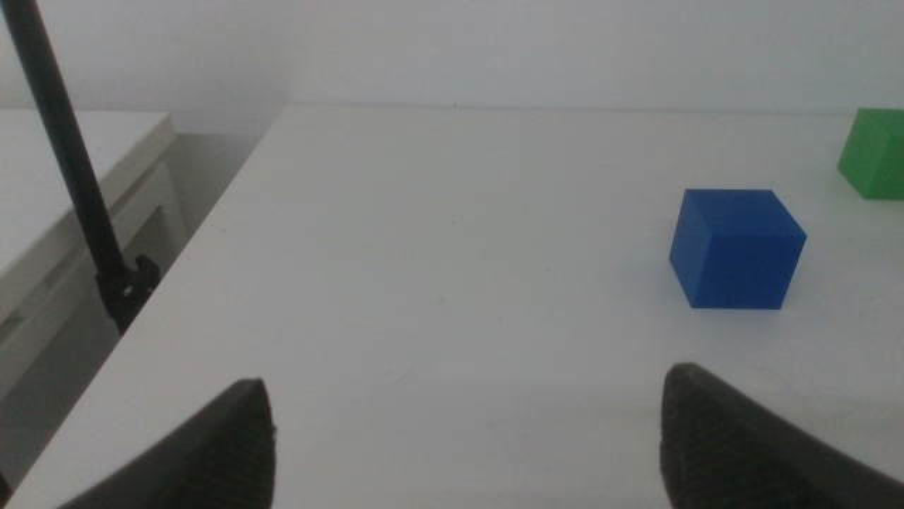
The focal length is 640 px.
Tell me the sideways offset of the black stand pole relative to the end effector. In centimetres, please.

24.9 cm to the left

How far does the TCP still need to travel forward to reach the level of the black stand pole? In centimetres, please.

31.0 cm

